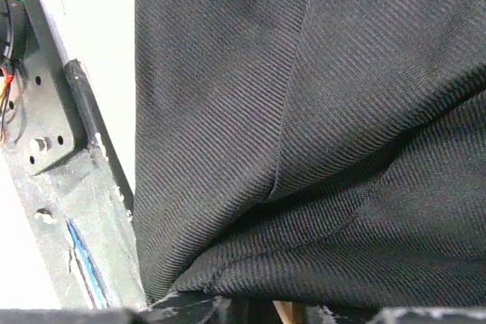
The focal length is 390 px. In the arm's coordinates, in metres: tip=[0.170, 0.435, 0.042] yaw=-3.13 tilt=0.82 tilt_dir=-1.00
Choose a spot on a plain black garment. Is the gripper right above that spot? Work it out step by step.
Plain black garment: pixel (397, 123)
Going straight down, the gripper lands at: (306, 217)
Error right in the image ≈ 0.047 m
Error up in the image ≈ 0.044 m
Image right, in the arm's axes = (cos(yaw), sin(yaw)) = (cos(-3.13), sin(-3.13)) = (-1.000, -0.012)
Image up, in the arm's axes = (-sin(yaw), cos(yaw)) = (0.012, -1.000)
Move = error right × image right + error up × image up = 0.047 × (-1.000, -0.012) + 0.044 × (0.012, -1.000) = (-0.046, -0.045) m
New position = tip + move = (0.170, 0.435) + (-0.046, -0.045) = (0.124, 0.390) m
Distance to move = √((-0.046)² + (-0.045)²) = 0.064 m
Lined up (within 0.02 m)? 0.064 ≥ 0.02, so no
